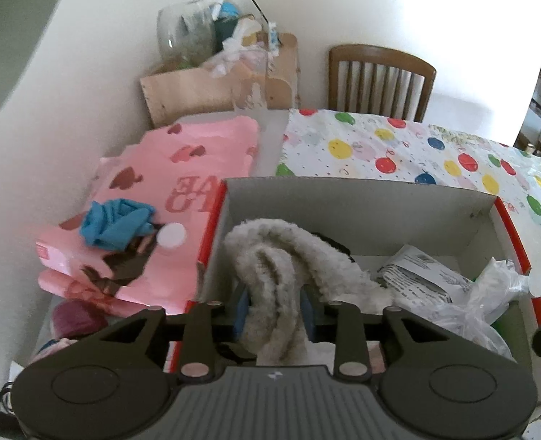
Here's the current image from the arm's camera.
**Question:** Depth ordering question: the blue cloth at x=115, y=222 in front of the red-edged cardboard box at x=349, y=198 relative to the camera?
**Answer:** No

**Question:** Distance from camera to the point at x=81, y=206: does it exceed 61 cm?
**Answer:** No

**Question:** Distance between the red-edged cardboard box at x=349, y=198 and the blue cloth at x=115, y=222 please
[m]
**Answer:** About 0.268 m

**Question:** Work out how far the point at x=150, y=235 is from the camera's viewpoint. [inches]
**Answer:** About 12.5 in

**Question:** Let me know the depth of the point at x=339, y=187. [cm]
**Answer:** About 22.8 cm

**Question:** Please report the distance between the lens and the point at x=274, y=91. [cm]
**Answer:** About 51.3 cm

